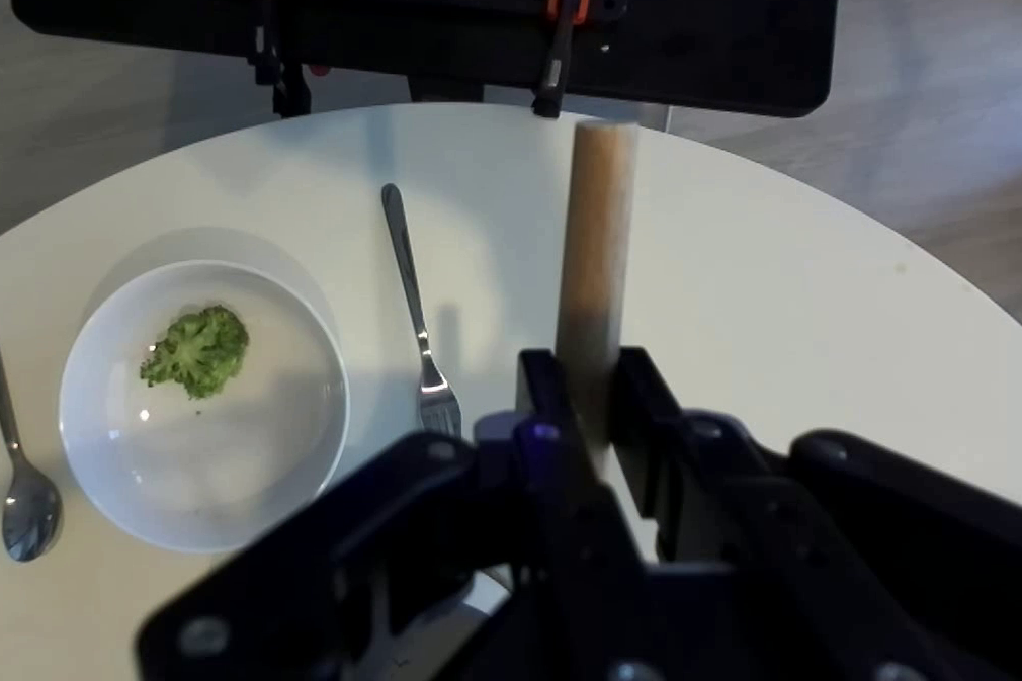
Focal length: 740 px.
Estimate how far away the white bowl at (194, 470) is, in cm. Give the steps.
Actual size ≈ 17.8 cm
Edge pixels: (80, 484), (323, 322)
Size in pixels = √((323 − 80)² + (484 − 322)²) = 292 px
Depth = focal length × actual size ÷ size in pixels = 740 × 17.8 ÷ 292 = 45.1 cm
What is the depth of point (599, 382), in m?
0.158
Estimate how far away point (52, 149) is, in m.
1.287
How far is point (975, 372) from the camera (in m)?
0.503
